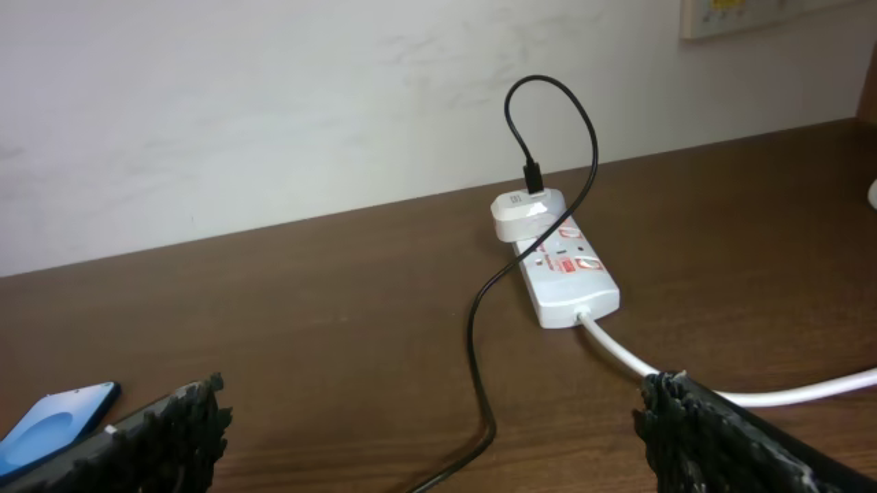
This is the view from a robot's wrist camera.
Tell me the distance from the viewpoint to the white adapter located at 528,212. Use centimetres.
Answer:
41.2
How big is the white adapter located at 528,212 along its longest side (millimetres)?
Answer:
68
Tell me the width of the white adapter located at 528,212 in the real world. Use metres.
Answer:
0.047
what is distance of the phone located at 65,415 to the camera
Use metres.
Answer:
0.360
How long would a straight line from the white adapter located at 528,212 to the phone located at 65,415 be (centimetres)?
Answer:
42.7
